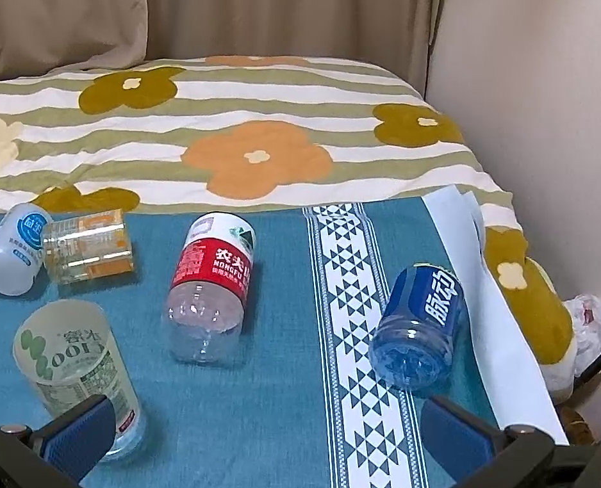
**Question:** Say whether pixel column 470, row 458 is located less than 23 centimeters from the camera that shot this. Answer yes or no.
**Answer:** Yes.

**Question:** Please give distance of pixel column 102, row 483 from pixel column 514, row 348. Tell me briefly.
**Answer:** I get 31.5 centimeters.

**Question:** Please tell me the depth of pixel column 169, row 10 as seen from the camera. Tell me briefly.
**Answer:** It's roughly 134.0 centimeters from the lens.

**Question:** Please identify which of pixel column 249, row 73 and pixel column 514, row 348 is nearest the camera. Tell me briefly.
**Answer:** The closer one is pixel column 514, row 348.

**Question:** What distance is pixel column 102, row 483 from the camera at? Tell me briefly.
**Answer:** 28.0 centimeters.

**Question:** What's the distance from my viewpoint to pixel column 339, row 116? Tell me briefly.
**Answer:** About 108.6 centimeters.

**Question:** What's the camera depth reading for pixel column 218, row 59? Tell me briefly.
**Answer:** The camera is 134.8 centimeters from pixel column 218, row 59.

